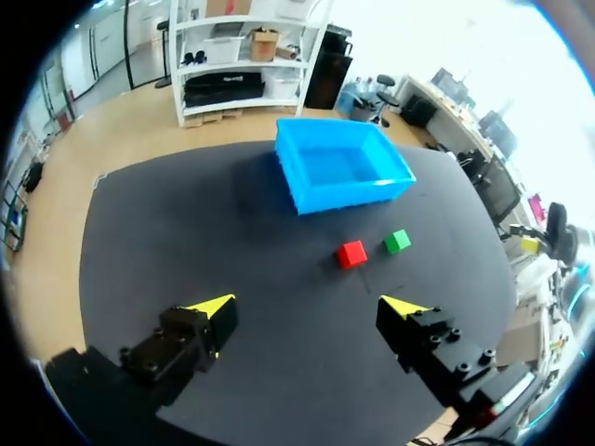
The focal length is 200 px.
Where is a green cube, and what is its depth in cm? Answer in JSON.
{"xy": [397, 241], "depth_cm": 29.5}
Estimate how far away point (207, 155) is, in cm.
32.5
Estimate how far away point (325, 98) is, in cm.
171.0
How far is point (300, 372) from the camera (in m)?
0.202
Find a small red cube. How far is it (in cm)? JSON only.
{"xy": [351, 255], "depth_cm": 26.5}
